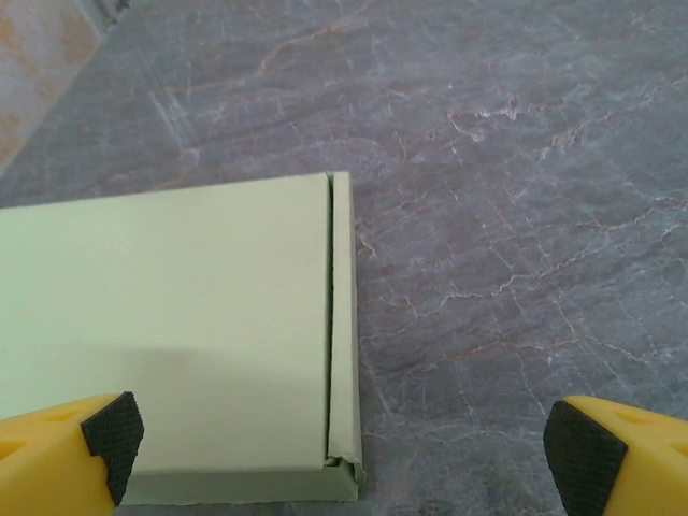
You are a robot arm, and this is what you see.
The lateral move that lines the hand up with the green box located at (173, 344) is 5.1 centimetres to the left.
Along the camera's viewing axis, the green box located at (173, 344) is 12.6 centimetres out.
